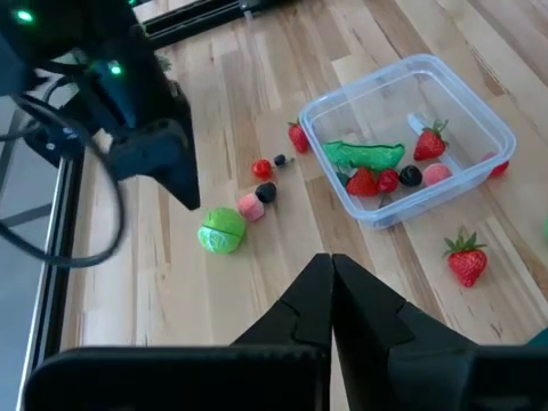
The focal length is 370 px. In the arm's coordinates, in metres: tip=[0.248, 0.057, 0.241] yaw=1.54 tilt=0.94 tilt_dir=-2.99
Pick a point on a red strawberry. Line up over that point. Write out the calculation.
Red strawberry: pixel (296, 135)
Where the gripper would land: (390, 383)
Offset right in the image ≈ -0.077 m
Offset up in the image ≈ 0.281 m
Image right, in the arm's axes = (cos(yaw), sin(yaw)) = (cos(1.54), sin(1.54)) = (0.031, 1.000)
Image up, in the arm's axes = (-sin(yaw), cos(yaw)) = (-1.000, 0.031)
Move = offset right · image right + offset up · image up = -0.077 · (0.031, 1.000) + 0.281 · (-1.000, 0.031) = (-0.283, -0.068) m
Goal = tip + move = (0.248, 0.057) + (-0.283, -0.068) = (-0.035, -0.011) m
Distance to move = √((-0.283)² + (-0.068)²) = 0.291 m
Lined up before the move (within 0.02 m)? 0.291 ≥ 0.02, so no
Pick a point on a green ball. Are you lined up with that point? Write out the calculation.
Green ball: pixel (223, 226)
Where the gripper would land: (390, 383)
Offset right in the image ≈ -0.158 m
Offset up in the image ≈ 0.159 m
Image right, in the arm's axes = (cos(yaw), sin(yaw)) = (cos(1.54), sin(1.54)) = (0.031, 1.000)
Image up, in the arm's axes = (-sin(yaw), cos(yaw)) = (-1.000, 0.031)
Move = offset right · image right + offset up · image up = -0.158 · (0.031, 1.000) + 0.159 · (-1.000, 0.031) = (-0.164, -0.153) m
Goal = tip + move = (0.248, 0.057) + (-0.164, -0.153) = (0.084, -0.096) m
Distance to move = √((-0.164)² + (-0.153)²) = 0.224 m
Lined up (within 0.02 m)? 0.224 ≥ 0.02, so no
